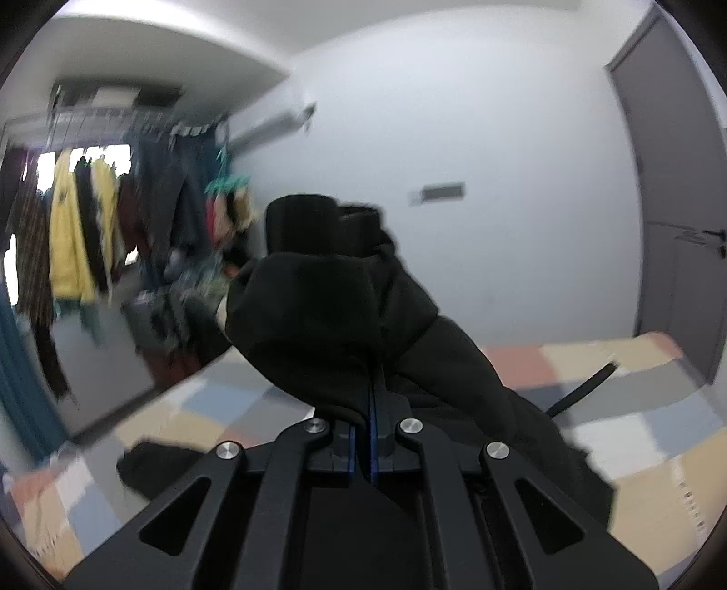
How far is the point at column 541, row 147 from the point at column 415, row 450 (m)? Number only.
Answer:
1.82
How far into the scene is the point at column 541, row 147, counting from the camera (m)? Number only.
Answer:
1.21
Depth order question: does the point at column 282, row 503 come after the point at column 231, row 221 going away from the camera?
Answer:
No
